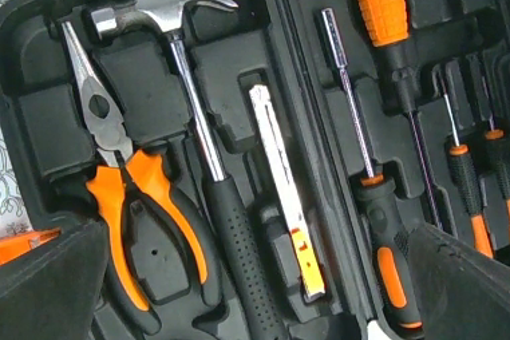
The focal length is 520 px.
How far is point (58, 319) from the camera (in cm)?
11.5
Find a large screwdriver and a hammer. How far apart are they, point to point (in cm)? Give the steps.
Large screwdriver: pixel (376, 192), depth ≈ 30.3 cm
Hammer: pixel (162, 2), depth ≈ 25.8 cm
Gap in the image plane ≈ 15.0 cm
Depth gap = 30.3 − 25.8 = 4.5 cm
Distance = √(gap in the image plane² + depth gap²) = √(15.0² + 4.5²) = 15.7 cm
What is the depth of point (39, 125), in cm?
24.4
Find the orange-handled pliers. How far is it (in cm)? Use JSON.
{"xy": [141, 169], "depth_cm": 25.9}
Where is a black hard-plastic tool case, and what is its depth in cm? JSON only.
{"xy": [466, 28], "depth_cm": 32.4}
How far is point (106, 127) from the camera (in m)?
0.254
